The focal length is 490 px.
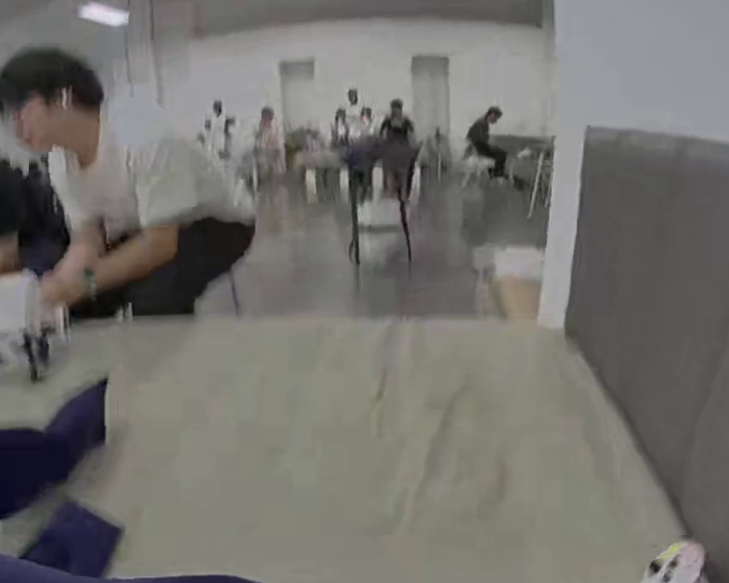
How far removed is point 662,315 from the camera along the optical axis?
51.0 cm

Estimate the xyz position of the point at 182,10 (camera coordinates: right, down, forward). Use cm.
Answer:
(-291.3, -512.2, 743.7)

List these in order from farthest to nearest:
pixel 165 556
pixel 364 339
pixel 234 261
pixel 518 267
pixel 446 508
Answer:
pixel 518 267 → pixel 234 261 → pixel 364 339 → pixel 446 508 → pixel 165 556

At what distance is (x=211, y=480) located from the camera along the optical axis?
1.570 feet

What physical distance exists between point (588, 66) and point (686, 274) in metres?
0.68

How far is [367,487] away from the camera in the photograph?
0.47 m

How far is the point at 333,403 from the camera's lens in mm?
630

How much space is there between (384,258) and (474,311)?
0.96 metres

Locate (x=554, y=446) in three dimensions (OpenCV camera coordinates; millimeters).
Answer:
(232, 174, 536)

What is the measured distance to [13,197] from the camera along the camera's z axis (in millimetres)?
1306

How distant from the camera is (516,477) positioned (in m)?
0.49

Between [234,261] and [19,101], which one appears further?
[234,261]

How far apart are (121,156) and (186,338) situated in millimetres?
542

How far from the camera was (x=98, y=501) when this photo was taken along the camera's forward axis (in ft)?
1.44

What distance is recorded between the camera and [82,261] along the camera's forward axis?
1.08 m

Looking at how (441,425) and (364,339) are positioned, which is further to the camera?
(364,339)

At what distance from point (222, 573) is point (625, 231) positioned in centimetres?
64.7

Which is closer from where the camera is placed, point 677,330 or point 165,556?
point 165,556

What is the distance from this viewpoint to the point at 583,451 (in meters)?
0.53

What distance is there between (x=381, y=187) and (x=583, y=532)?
283.0 cm

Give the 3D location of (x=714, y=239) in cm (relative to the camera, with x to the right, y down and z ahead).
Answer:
(34.2, -7.4, 40.9)

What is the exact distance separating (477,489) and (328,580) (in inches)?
7.49

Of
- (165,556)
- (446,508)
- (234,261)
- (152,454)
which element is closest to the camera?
(165,556)
